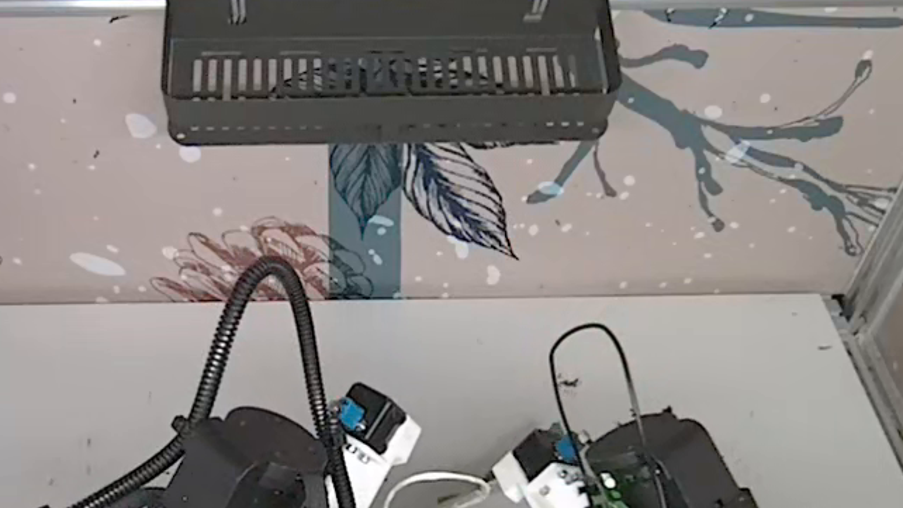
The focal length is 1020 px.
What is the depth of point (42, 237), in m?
1.20
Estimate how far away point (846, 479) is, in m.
1.07
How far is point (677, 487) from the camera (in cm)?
55.4
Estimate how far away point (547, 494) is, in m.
0.69
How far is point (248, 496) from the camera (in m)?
0.50
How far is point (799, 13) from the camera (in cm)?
99.5
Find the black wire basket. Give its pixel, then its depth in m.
(263, 76), 0.952 m
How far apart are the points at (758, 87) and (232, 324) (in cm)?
79.8
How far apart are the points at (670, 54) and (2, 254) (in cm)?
77.7
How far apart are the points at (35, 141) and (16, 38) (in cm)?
11.8
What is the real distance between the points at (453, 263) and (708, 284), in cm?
31.5
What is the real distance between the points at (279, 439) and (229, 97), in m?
0.52
